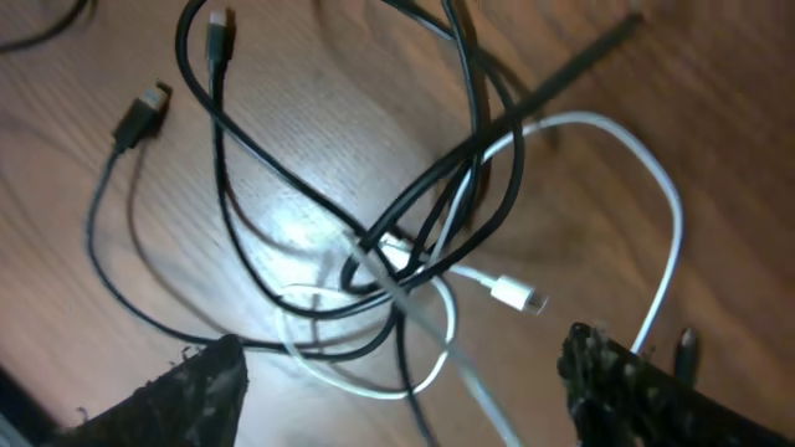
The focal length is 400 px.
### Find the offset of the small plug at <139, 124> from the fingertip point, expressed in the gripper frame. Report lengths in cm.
The move is 15.2 centimetres to the left, 2.5 centimetres up and 16.8 centimetres forward.

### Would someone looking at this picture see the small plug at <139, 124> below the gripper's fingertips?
No.

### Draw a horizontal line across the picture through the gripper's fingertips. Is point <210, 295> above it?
Yes.

